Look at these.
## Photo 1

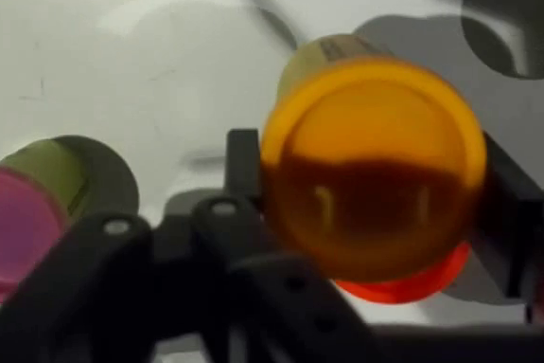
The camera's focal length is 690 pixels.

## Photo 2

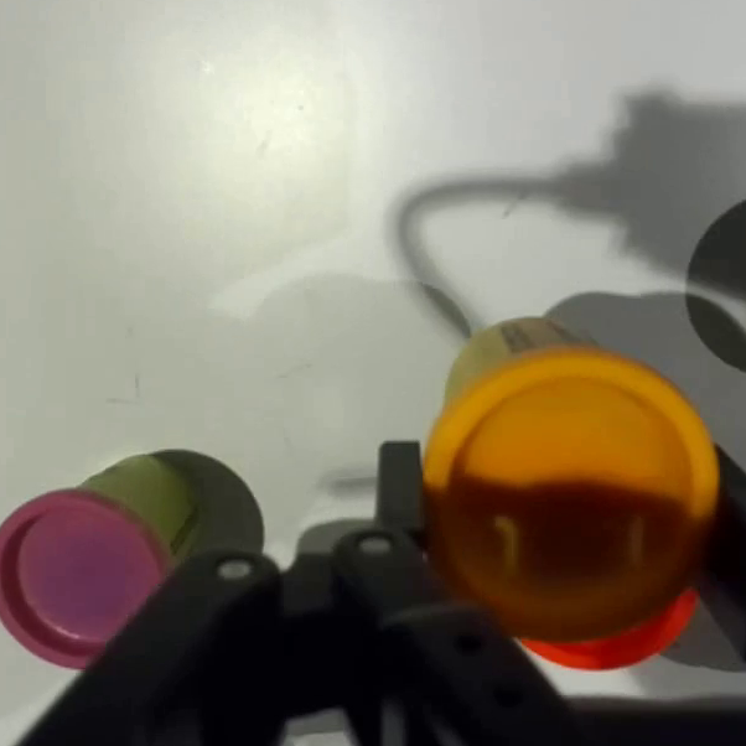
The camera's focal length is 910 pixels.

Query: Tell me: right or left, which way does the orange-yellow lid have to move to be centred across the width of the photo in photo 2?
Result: Left.
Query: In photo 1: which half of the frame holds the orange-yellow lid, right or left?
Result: Right.
